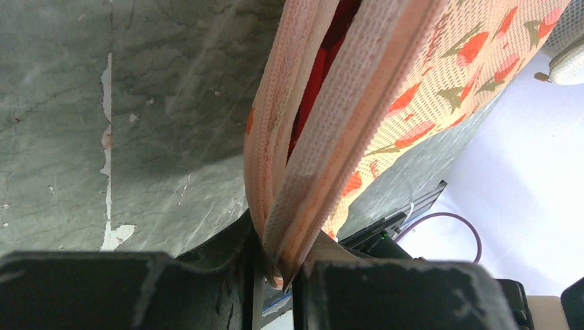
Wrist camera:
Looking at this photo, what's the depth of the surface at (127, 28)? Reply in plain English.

The camera depth at the surface at (127, 28) is 9.5 centimetres.

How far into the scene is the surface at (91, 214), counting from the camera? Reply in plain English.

In camera coordinates, the surface at (91, 214) has a depth of 12.8 centimetres.

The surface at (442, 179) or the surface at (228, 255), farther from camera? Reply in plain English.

Given the surface at (442, 179) and the surface at (228, 255), the farther one from the lens is the surface at (442, 179).

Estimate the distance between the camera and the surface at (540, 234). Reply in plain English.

The distance from the camera to the surface at (540, 234) comes out to 53.6 centimetres.

